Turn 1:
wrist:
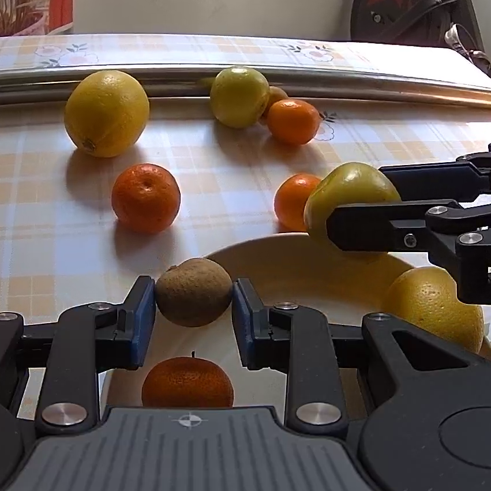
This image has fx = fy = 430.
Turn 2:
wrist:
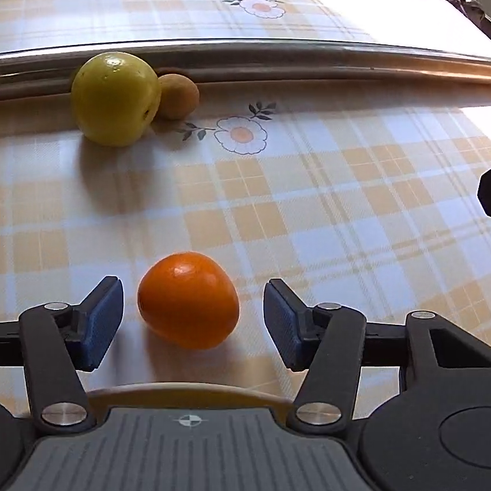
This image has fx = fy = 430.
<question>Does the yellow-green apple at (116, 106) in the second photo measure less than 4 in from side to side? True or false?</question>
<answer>true</answer>
